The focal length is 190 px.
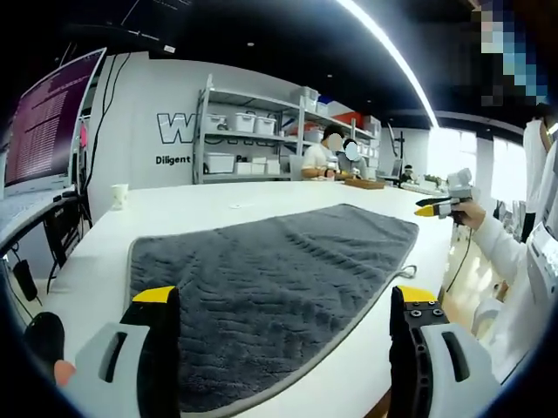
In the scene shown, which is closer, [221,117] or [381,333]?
[381,333]

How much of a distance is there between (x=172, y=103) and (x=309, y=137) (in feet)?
7.921

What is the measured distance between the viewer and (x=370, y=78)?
2707 mm

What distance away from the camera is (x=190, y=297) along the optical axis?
17.5 cm

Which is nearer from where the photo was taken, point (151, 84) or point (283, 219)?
point (283, 219)

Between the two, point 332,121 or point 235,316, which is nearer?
point 235,316

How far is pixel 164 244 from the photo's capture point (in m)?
0.286

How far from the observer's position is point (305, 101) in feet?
8.896

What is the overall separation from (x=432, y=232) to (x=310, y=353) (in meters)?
0.559

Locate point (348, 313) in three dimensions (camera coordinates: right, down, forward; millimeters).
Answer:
(74, 119, 173)

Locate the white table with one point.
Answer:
(218, 198)

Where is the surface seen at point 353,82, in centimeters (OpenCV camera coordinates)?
(148.3, -262.4, 297.2)

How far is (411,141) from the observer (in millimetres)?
5133

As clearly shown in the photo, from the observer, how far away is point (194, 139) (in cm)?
240.3

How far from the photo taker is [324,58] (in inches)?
89.41

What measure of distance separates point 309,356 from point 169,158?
9.258 ft

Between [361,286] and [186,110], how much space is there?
9.666 feet

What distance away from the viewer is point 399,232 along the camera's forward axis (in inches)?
16.56
